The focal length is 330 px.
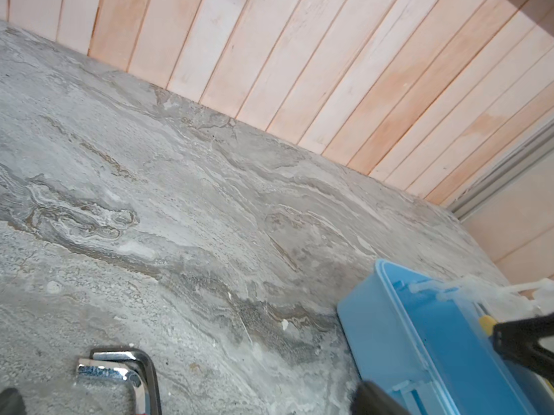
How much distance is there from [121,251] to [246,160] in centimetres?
28.1

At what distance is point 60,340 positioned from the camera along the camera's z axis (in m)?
0.198

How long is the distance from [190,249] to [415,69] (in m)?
0.559

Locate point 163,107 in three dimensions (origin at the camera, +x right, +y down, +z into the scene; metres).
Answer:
(-0.173, -0.142, 0.484)

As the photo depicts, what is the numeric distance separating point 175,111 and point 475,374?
463 millimetres

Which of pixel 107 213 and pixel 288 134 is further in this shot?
pixel 288 134

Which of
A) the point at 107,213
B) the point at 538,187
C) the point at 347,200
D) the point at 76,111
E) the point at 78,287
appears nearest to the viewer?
the point at 78,287

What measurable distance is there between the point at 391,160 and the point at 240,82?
0.388 meters

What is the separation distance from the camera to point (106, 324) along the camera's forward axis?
0.226 metres

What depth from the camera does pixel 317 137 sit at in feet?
2.380

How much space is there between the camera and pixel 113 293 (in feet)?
0.802

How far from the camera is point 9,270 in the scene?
20.2 centimetres

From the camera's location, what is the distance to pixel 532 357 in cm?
22.1

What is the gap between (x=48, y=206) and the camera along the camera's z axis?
255mm

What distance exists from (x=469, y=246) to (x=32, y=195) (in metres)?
0.855

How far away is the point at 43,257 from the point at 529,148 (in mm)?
971

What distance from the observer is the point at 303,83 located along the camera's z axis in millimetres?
642

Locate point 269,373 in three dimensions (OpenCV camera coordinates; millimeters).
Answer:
(-9, 133, 293)

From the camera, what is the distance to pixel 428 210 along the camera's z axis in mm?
867

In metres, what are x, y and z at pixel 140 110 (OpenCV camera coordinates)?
(-0.193, -0.129, 0.442)

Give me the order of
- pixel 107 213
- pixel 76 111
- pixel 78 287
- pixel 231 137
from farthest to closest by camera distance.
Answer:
1. pixel 231 137
2. pixel 76 111
3. pixel 107 213
4. pixel 78 287

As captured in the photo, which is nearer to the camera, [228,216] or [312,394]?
[312,394]
